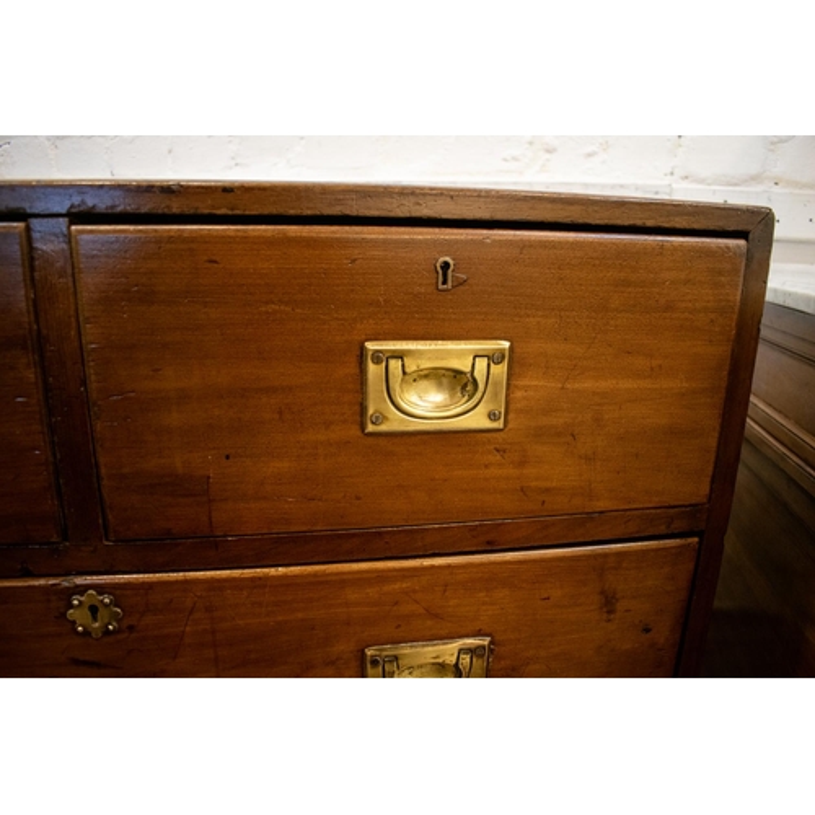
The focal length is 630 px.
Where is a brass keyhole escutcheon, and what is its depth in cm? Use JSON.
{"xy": [93, 613], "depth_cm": 43.1}
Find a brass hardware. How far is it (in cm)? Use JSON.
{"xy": [434, 387], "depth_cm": 43.0}
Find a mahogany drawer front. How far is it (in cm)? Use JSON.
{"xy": [299, 334], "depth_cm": 40.0}
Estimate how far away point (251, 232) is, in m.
0.39
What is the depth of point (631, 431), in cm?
45.0
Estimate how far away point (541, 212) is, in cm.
40.5
